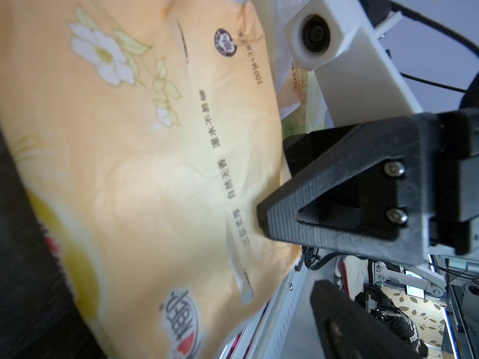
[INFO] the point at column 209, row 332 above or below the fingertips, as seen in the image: below
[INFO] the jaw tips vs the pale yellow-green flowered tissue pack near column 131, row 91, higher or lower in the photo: lower
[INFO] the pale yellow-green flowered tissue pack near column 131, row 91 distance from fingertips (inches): 3.4
